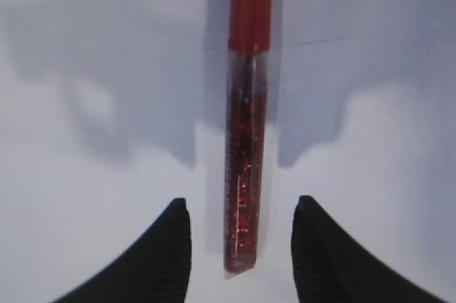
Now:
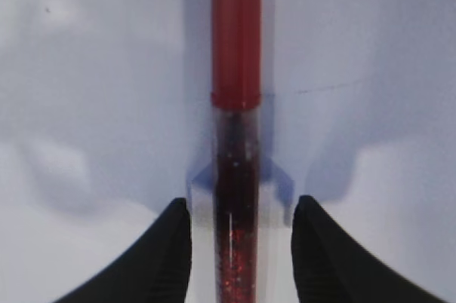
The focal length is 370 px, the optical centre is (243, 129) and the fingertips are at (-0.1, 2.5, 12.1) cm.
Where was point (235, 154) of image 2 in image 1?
[246, 91]
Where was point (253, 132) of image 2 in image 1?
[262, 73]
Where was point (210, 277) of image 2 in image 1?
[220, 200]
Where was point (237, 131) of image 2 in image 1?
[249, 72]
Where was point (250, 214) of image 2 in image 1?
[256, 145]
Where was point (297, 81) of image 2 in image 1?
[301, 32]
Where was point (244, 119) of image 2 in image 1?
[255, 61]
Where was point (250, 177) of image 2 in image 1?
[258, 113]
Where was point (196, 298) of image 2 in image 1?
[205, 228]
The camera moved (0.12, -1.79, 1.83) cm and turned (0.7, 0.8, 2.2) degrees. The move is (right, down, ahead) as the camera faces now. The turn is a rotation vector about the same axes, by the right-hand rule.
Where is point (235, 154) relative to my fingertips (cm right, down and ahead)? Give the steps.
In image 1: (246, 91)
Lens distortion: small
Corrected for the turn = (246, 91) rotated by (-0.7, -0.8, -2.2) degrees = (239, 96)
Shift in y = 96 − 154 = -58 px
Pixels from centre = 96 − 129 = -33 px
Depth = (focal length × move down − pixels from centre × move ahead) / shift = (370 × (-1.79) − (-33) × 1.83) / (-58) = (-662.3 − (-60.39)) / (-58) = -601.91 / (-58) = 10.4 cm
Right of the camera = (x − centre x) × depth / focal length = (235 − 243) × 10.4 / 370 = -0.2 cm
Down from the camera = (y − centre y) × depth / focal length = (154 − 129) × 10.4 / 370 = 0.7 cm
Offset = (right, down, depth) − fingertips = (-0.2, 0.7, 10.4) − (-0.1, 2.5, 12.1) = (-0.1, -1.8, -1.7) cm
Would the fingertips close on that exact spot? no
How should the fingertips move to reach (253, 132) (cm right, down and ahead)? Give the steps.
In image 1: (262, 73)
Lens distortion: small
Corrected for the turn = (262, 73) rotated by (-0.7, -0.8, -2.2) degrees = (255, 77)
Shift in y = 77 − 132 = -55 px
Pixels from centre = 77 − 129 = -52 px
Depth = (focal length × move down − pixels from centre × move ahead) / shift = (370 × (-1.79) − (-52) × 1.83) / (-55) = (-662.3 − (-95.16)) / (-55) = -567.14 / (-55) = 10.3 cm
Right of the camera = (x − centre x) × depth / focal length = (253 − 243) × 10.3 / 370 = 0.3 cm
Down from the camera = (y − centre y) × depth / focal length = (132 − 129) × 10.3 / 370 = 0.1 cm
Offset = (right, down, depth) − fingertips = (0.3, 0.1, 10.3) − (-0.1, 2.5, 12.1) = (0.4, -2.4, -1.8) cm
Would the fingertips close on that exact spot? no
